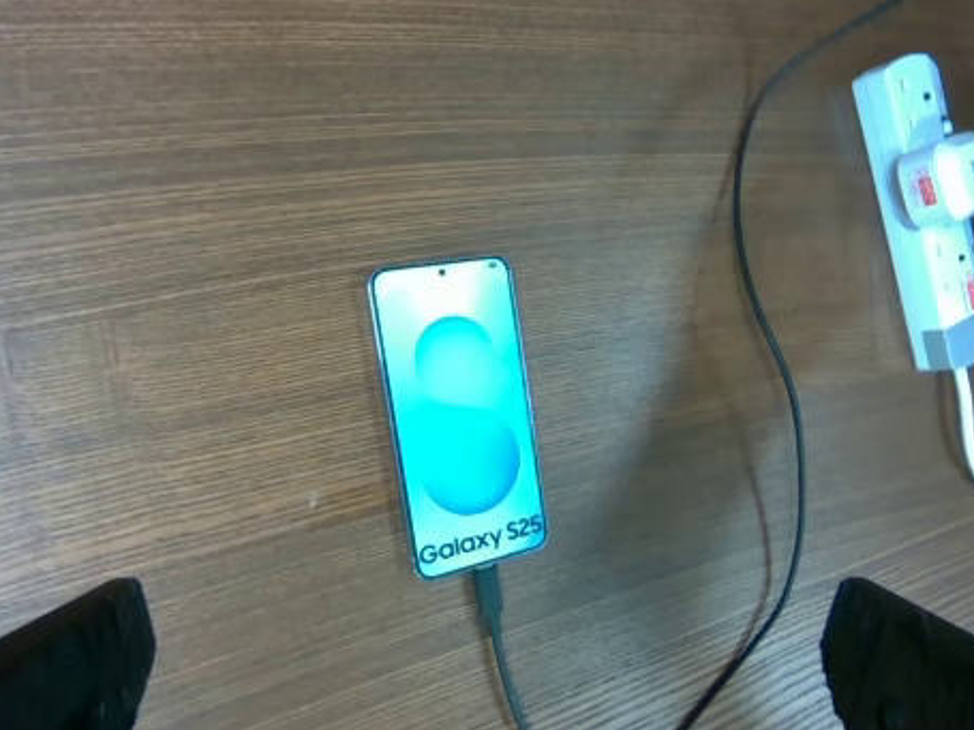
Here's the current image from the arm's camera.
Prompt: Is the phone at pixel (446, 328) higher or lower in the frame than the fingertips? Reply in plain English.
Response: The phone at pixel (446, 328) is higher in the frame.

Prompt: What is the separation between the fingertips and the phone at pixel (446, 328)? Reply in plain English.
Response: Straight-line range from the fingertips to the phone at pixel (446, 328): 23.7 centimeters.

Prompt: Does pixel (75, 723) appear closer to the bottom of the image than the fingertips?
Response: Yes.

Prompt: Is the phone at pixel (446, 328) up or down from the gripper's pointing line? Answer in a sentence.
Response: To aim directly at the phone at pixel (446, 328), the end effector must shift, in its own frame, down.

